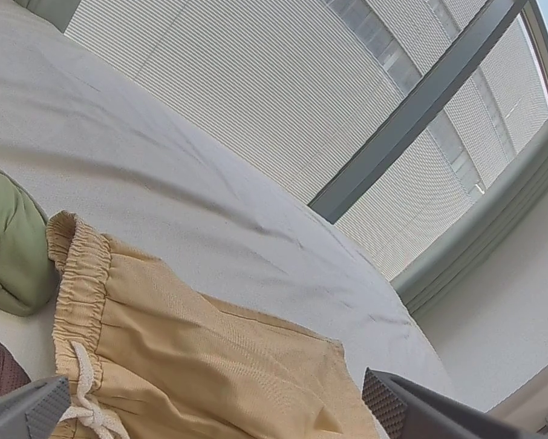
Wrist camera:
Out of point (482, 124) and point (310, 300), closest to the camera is point (310, 300).
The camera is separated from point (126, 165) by 43.7 cm.
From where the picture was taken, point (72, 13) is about 75.5 cm away.
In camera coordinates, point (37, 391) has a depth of 6.3 cm.
